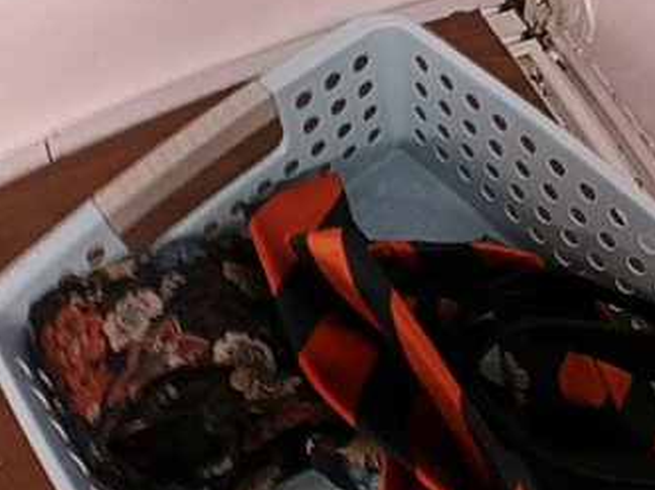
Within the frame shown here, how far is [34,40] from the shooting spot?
1.139ft

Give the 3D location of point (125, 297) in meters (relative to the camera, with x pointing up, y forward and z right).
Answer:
(-0.018, 0.238, -0.074)

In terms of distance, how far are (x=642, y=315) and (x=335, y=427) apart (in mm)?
118

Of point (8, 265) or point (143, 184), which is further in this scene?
point (8, 265)

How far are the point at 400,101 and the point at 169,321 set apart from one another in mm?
150

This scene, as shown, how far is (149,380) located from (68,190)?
194 millimetres

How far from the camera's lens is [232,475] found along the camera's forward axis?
0.253 meters

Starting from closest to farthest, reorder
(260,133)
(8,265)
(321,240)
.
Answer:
(321,240), (260,133), (8,265)

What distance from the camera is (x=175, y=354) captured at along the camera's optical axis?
21.1 centimetres

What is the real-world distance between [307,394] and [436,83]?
13.6 centimetres

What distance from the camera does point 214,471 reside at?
0.851 feet

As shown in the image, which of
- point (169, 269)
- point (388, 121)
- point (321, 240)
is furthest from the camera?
point (388, 121)

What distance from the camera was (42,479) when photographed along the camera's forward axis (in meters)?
0.282

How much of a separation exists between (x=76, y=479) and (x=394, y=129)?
212 mm

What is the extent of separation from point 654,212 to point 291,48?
25.5 cm

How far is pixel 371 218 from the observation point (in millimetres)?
317

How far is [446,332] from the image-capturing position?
0.222 m

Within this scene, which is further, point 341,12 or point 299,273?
point 341,12

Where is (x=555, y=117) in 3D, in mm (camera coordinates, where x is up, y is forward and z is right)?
(73, 359, 126)

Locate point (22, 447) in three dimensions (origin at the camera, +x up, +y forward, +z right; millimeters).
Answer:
(-93, 291, -149)

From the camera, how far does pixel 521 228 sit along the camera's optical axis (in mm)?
286

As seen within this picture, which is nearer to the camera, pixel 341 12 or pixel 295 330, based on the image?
pixel 295 330

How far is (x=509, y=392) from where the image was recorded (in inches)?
8.41
